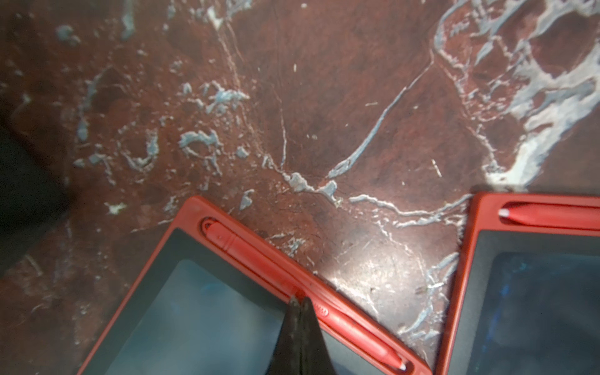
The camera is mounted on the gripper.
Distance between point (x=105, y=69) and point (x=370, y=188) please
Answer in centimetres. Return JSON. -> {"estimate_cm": 11.9}
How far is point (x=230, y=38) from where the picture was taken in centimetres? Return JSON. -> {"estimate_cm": 8.3}
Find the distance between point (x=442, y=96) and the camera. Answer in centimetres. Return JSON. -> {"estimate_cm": 8.7}
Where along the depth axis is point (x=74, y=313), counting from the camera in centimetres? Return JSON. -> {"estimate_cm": 10.3}
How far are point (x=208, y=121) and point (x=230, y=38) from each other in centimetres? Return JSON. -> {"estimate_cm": 3.1}
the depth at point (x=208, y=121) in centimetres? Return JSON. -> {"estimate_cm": 8.8}
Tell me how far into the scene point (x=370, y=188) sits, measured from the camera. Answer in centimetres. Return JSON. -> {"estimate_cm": 9.3}
